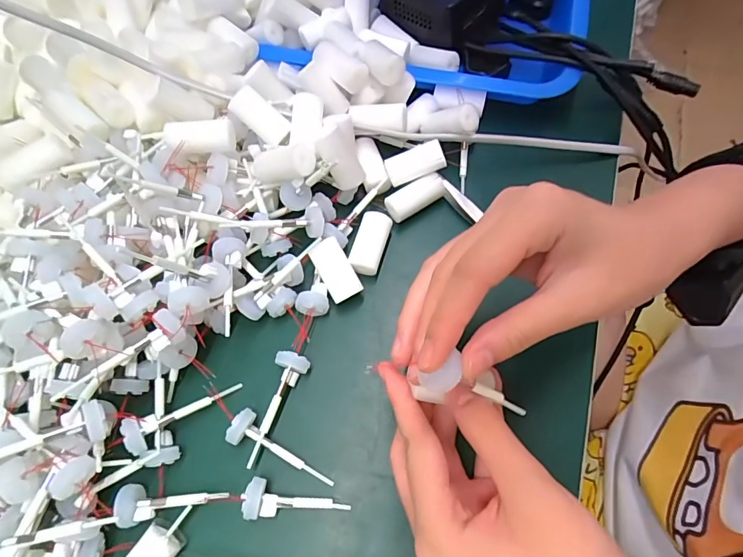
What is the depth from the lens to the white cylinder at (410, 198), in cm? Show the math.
Edges: (387, 212), (442, 179)
Real span parallel to the image plane ≈ 4.5 cm
Apparent span = √((442 - 387)² + (212 - 179)²) = 64 px
Focal length ≈ 450 px
Distance from the camera = focal length · real span / apparent span = 450 · 4.5 / 64 = 31.6 cm
